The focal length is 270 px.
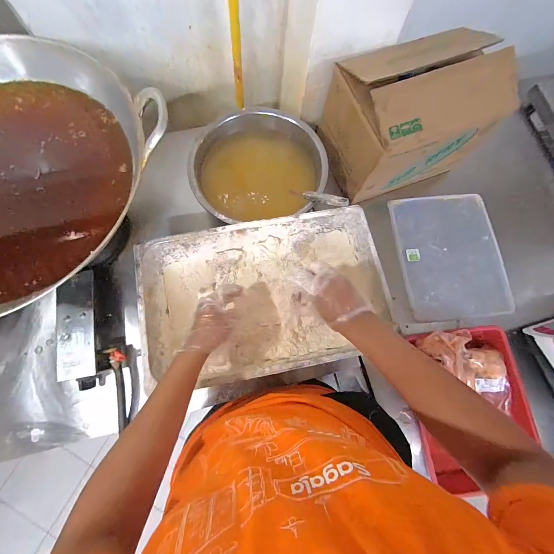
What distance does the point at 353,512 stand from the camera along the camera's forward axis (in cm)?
21.4

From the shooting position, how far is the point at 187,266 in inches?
26.97

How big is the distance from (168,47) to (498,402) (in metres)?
1.21

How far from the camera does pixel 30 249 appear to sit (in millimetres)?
497

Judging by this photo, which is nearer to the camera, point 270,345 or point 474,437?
point 474,437

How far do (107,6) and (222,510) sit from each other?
95.3 cm

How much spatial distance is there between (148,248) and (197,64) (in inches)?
22.58

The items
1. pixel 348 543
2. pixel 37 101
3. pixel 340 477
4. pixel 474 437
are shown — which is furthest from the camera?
pixel 37 101

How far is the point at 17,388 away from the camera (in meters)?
0.63

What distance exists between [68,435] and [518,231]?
1428mm

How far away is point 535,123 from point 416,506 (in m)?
1.20

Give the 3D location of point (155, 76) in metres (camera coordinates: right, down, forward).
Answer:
(-0.339, -0.554, 0.746)

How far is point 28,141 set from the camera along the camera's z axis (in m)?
0.52

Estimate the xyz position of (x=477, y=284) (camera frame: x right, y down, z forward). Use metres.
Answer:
(0.549, 0.021, 0.756)

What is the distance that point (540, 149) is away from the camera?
888 millimetres

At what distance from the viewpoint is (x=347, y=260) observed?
698 mm

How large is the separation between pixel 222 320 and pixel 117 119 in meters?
0.46

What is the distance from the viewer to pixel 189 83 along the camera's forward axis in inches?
31.87

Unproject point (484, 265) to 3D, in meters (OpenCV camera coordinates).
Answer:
(0.566, -0.032, 0.755)

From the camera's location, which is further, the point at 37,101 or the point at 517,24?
the point at 517,24

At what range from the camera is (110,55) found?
0.67 metres

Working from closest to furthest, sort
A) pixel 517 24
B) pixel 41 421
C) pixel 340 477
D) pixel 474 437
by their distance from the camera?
1. pixel 340 477
2. pixel 474 437
3. pixel 41 421
4. pixel 517 24

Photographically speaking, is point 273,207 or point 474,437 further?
point 273,207
